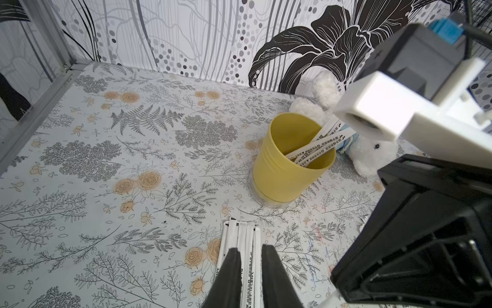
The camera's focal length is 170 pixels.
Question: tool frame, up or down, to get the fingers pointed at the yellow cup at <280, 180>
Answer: down

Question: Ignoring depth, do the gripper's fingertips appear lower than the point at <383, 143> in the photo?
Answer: yes

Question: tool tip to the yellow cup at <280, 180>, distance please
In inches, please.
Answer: 7.4 inches

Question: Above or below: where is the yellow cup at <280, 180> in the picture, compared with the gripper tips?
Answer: above

